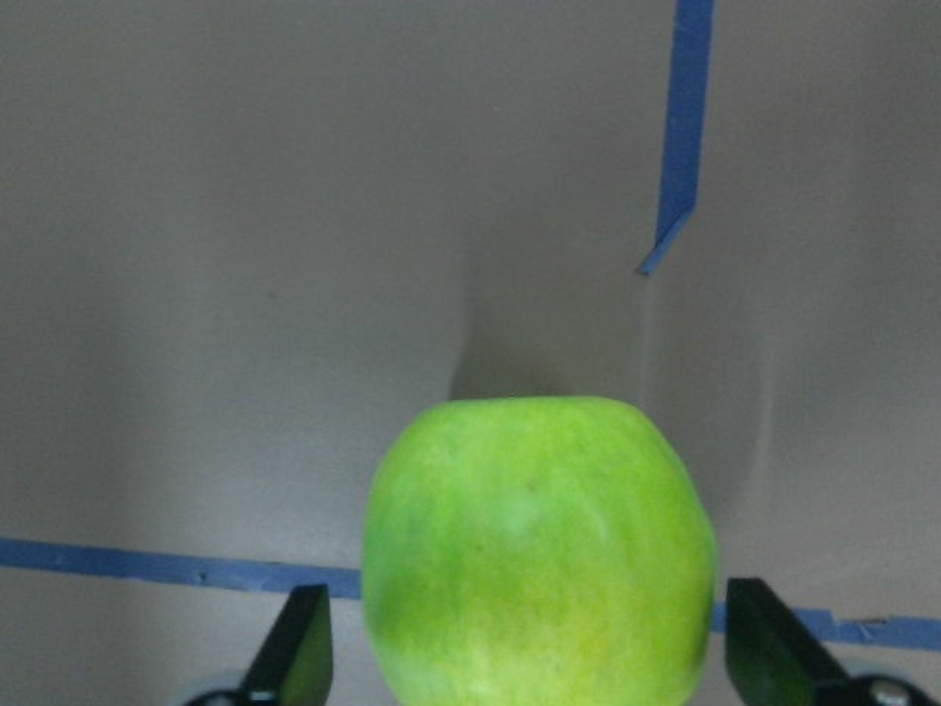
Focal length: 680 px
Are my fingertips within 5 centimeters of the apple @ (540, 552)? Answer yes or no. yes
